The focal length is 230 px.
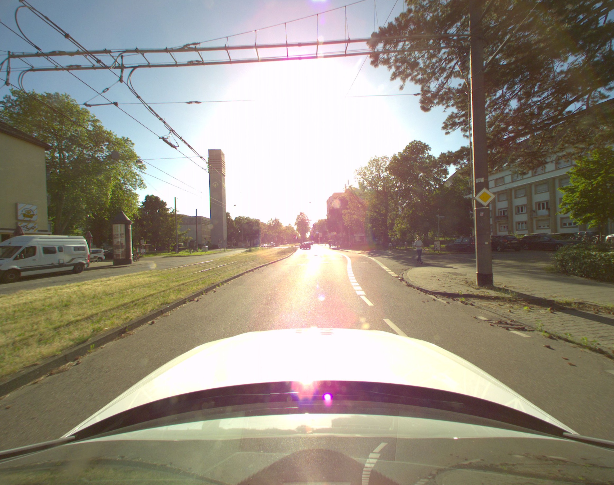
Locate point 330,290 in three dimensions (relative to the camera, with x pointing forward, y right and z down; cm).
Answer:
(720, 61, 154)

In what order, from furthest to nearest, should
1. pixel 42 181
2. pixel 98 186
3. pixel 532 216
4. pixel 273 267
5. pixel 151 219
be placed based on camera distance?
pixel 151 219, pixel 532 216, pixel 98 186, pixel 42 181, pixel 273 267

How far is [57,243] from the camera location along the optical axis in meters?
16.1

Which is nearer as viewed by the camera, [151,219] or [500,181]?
[500,181]

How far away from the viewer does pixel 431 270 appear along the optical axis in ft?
35.3

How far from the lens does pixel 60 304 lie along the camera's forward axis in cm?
570

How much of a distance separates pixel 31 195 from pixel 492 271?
126 ft

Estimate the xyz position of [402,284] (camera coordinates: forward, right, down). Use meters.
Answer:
(8.31, 3.30, 1.53)

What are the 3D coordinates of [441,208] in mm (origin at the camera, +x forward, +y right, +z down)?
(29712, 16860, -4183)

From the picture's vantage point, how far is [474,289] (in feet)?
21.7

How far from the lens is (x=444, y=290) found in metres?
6.70

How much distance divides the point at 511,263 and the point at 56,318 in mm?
17083

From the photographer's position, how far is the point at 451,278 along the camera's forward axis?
8345 mm

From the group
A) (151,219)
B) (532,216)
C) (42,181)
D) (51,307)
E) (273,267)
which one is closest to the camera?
(51,307)

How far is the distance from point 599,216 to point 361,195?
78.8ft

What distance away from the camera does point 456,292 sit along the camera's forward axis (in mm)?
6500

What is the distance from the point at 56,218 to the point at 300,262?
152 feet

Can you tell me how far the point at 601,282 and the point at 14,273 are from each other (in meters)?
26.6

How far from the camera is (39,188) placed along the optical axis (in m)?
23.6

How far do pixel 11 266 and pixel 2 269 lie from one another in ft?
1.36

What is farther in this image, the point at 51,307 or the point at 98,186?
the point at 98,186

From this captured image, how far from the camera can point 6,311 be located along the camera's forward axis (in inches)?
203

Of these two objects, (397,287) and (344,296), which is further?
(397,287)
